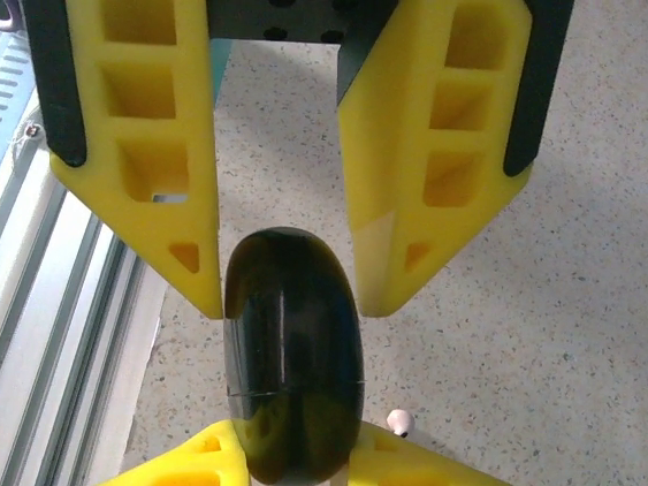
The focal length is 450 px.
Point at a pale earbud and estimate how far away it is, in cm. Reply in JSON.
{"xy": [399, 420], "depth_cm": 27.4}
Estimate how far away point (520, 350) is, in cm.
31.1
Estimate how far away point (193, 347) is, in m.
0.28
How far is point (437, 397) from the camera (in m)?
0.29
